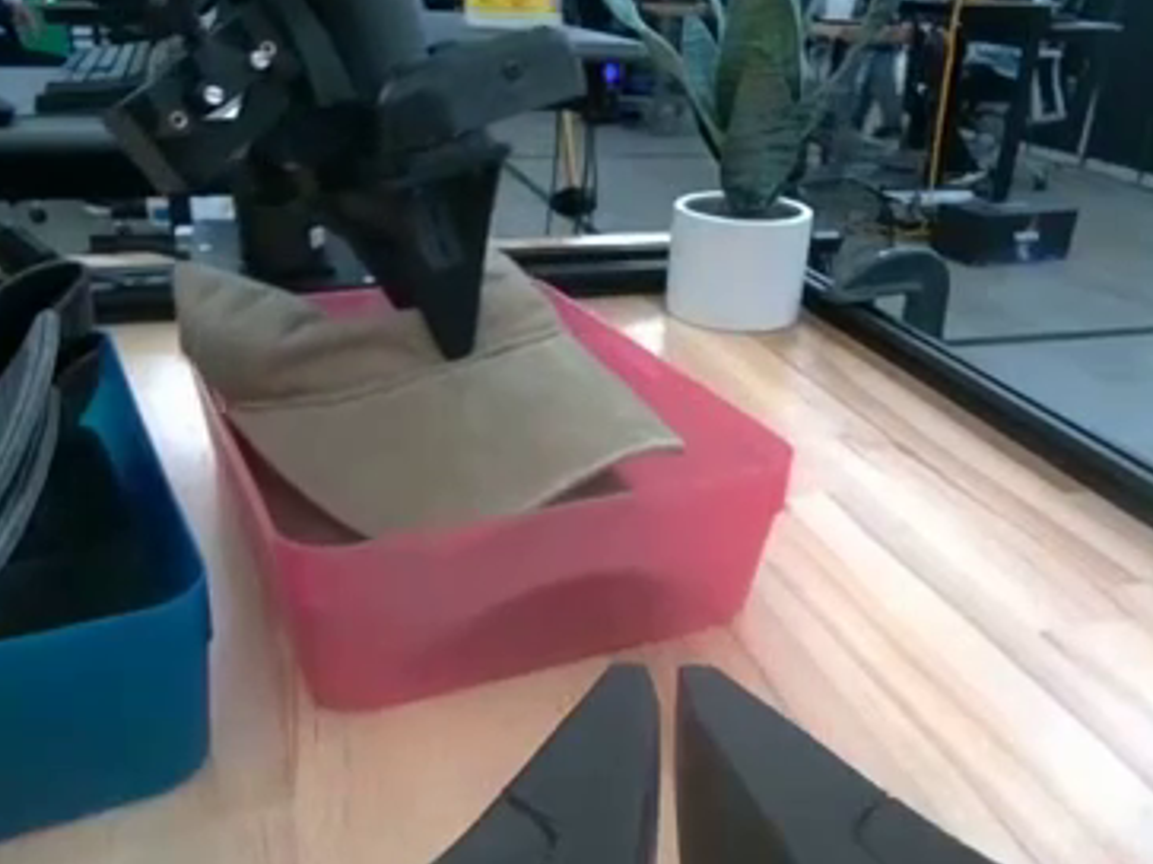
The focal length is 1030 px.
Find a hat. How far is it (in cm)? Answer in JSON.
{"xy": [424, 443], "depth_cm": 37.6}
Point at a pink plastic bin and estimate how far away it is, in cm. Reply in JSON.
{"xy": [436, 611], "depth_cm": 33.7}
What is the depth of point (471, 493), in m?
0.364
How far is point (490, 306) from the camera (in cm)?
39.4
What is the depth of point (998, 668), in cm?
38.4
